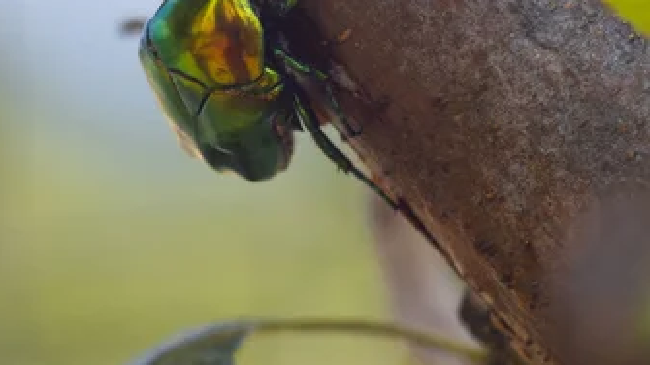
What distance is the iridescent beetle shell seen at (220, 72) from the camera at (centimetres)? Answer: Depth: 21.6 cm.
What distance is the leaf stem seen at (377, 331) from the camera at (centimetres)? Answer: Depth: 21.1 cm.
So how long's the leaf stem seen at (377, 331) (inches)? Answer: Probably 0.9 in.
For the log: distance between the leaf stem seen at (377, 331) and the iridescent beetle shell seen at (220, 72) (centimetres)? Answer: It's about 3.2 cm.
